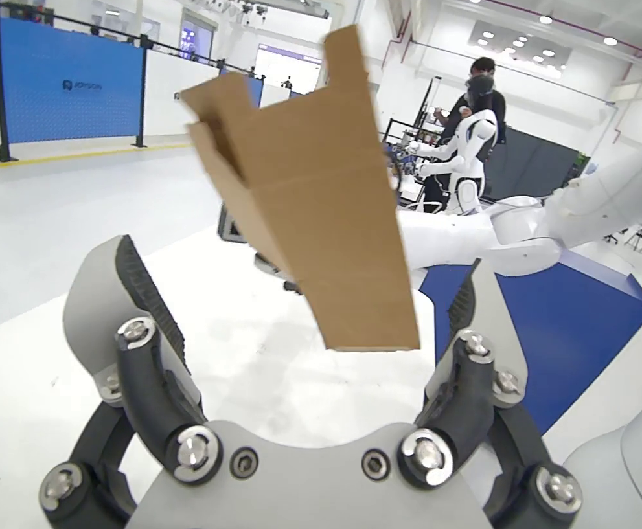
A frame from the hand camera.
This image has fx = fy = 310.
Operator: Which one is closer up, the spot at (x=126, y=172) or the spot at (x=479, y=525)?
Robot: spot at (x=479, y=525)
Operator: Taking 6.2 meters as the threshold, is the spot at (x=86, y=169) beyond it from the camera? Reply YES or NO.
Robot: NO.
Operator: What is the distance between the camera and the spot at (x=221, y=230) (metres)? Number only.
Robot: 0.35
